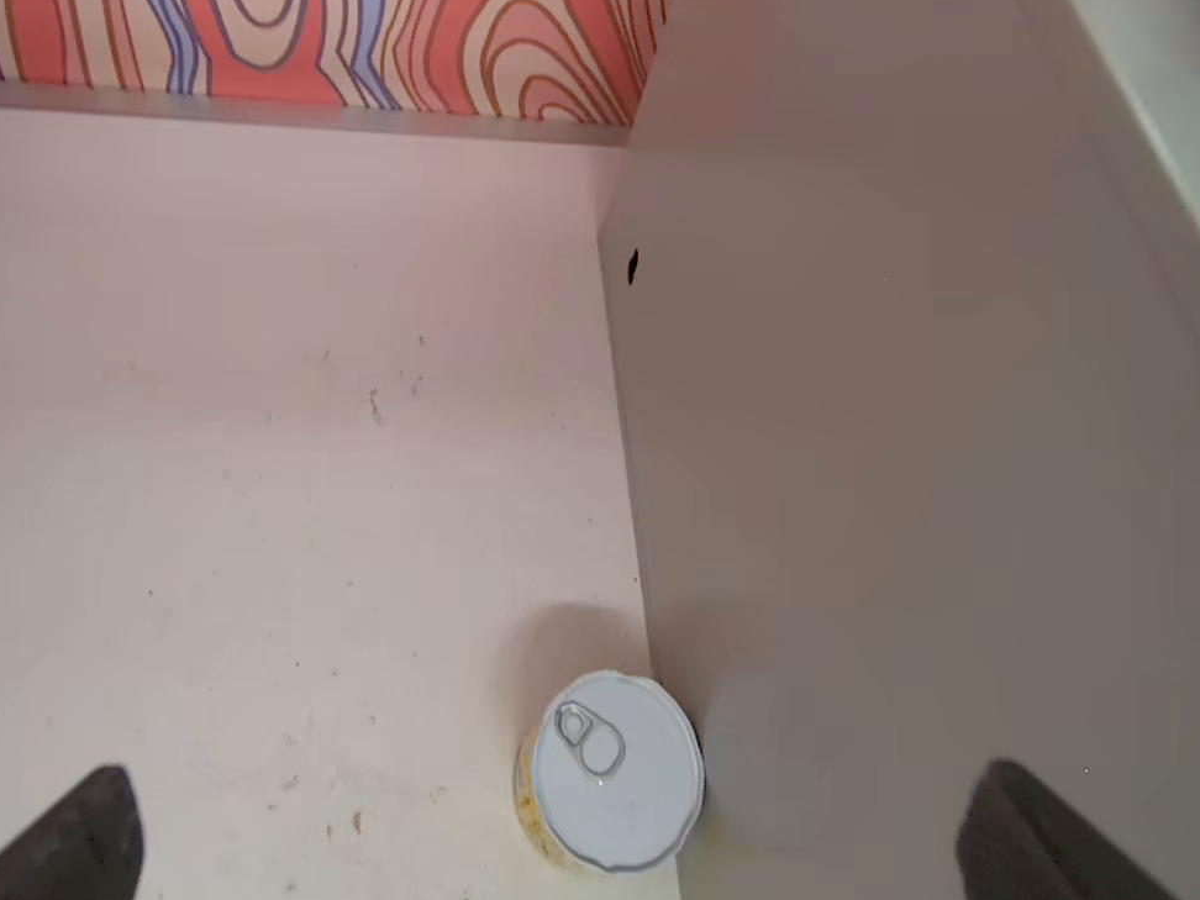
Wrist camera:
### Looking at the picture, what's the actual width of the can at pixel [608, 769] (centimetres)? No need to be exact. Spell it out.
Eight centimetres

